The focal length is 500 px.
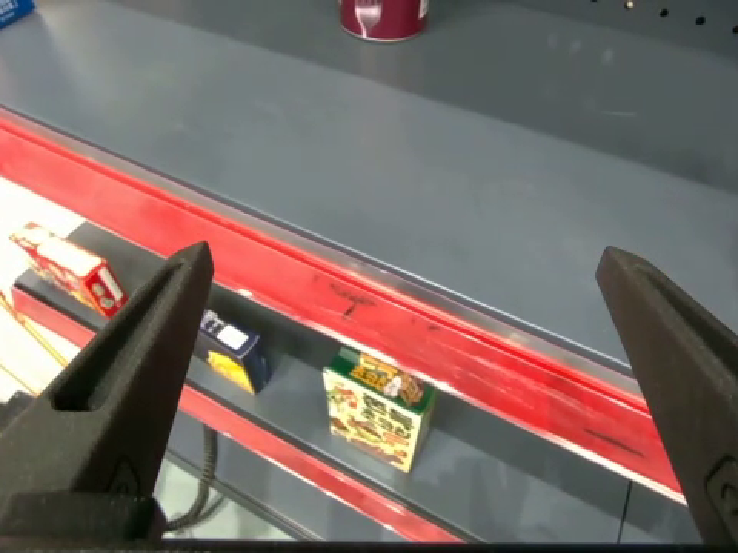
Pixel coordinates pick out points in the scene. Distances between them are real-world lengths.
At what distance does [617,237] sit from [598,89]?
128 millimetres

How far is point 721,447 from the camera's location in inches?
3.14

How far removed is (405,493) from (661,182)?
42.7 centimetres

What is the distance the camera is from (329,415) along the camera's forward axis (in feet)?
2.031

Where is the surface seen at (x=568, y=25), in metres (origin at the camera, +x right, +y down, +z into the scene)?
(0.151, -0.189, 0.375)

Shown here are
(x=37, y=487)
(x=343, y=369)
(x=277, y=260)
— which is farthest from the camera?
(x=343, y=369)

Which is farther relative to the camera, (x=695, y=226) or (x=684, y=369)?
(x=695, y=226)

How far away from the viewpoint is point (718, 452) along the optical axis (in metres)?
0.081

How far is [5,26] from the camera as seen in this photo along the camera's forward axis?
15.08 inches

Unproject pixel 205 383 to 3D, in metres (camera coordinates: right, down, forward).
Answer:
(-0.205, 0.136, 0.643)

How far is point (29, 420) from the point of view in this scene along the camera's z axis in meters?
0.073

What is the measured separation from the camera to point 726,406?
0.256ft

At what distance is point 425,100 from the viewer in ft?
1.066

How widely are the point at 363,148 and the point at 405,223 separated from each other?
0.063m

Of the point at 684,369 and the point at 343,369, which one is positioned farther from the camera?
the point at 343,369

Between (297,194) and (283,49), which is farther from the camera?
(283,49)

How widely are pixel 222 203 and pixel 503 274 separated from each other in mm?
149

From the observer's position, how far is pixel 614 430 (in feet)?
0.723

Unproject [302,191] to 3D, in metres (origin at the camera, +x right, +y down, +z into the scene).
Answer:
(-0.036, -0.047, 0.277)

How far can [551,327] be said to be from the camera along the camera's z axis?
0.746ft

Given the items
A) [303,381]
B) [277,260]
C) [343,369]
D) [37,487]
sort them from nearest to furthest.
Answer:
1. [37,487]
2. [277,260]
3. [343,369]
4. [303,381]

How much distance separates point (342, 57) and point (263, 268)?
6.88 inches

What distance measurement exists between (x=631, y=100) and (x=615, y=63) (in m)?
0.041
